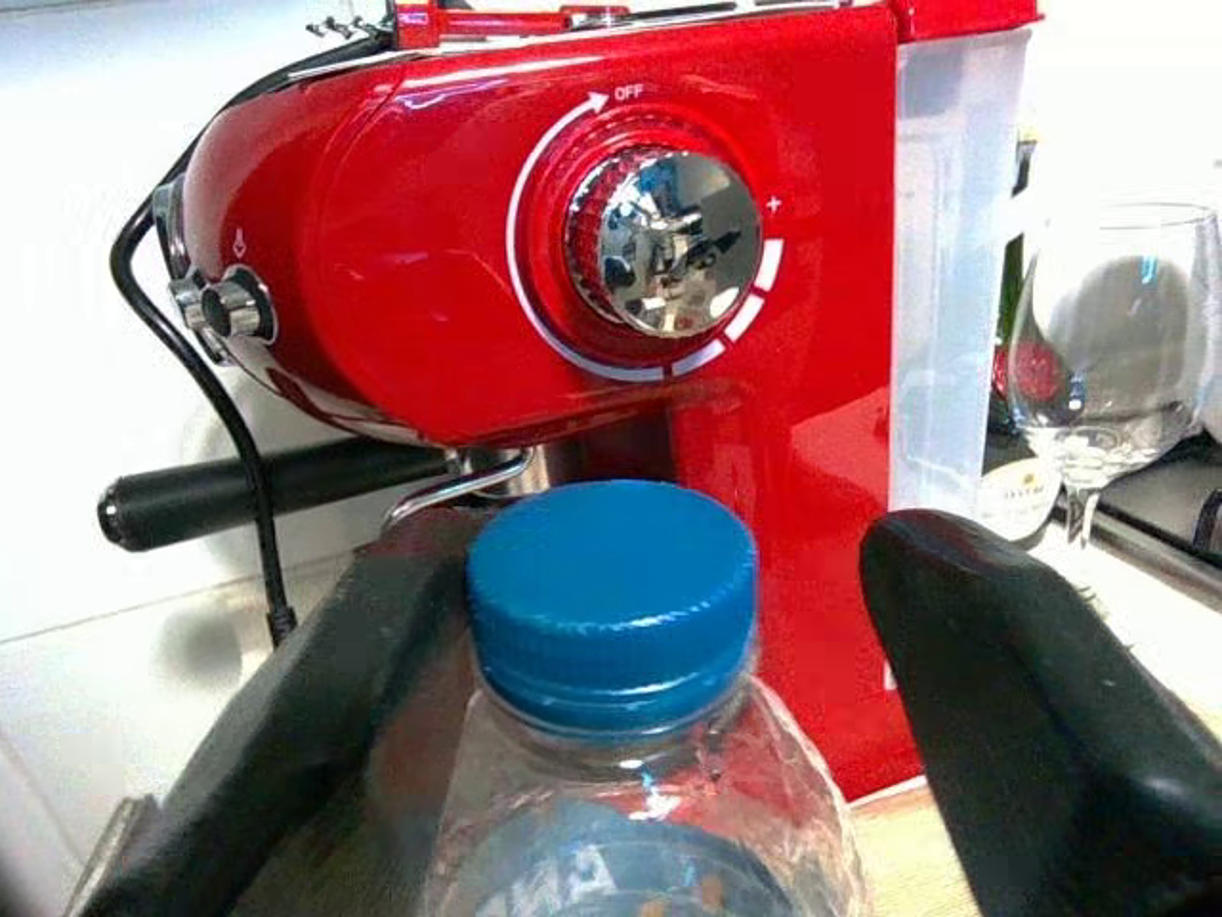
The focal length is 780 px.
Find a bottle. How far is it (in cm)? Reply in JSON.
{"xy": [634, 778], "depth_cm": 8.7}
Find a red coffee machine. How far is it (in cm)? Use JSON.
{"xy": [596, 239], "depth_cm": 17.0}
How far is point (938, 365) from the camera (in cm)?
24.4
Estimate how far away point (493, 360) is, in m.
0.183
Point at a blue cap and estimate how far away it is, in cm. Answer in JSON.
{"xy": [613, 587], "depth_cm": 8.1}
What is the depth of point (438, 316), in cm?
17.6
